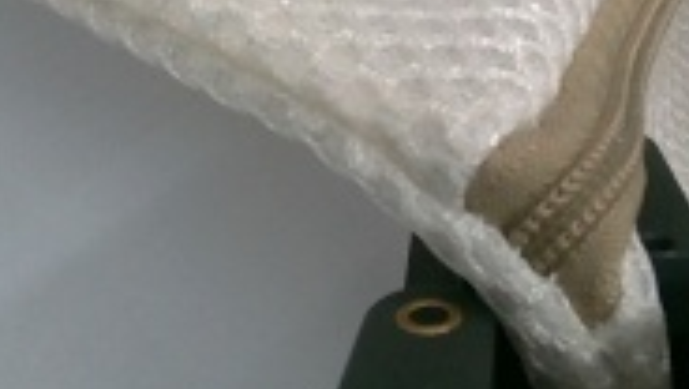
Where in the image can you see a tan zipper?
[601,151]

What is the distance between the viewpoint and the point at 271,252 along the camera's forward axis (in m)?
0.121

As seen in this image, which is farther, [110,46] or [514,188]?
[110,46]

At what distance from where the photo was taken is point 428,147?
71 mm

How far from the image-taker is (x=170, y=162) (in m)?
0.124

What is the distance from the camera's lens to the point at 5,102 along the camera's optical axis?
0.402 feet

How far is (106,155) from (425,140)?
0.214 feet

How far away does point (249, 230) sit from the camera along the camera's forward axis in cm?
12.2

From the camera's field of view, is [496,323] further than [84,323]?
No

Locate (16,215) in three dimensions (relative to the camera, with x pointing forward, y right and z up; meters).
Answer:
(0.116, -0.043, -0.002)

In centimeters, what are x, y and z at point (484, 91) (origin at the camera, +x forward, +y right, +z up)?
(7.1, 1.3, 0.9)

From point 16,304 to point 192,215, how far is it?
25 millimetres

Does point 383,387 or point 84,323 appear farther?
point 84,323

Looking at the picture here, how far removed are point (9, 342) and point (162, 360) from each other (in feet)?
0.060

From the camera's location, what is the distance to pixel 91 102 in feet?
0.409

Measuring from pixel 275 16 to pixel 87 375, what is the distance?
0.184 ft

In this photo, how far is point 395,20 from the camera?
76 mm

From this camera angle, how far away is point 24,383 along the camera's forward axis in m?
0.107
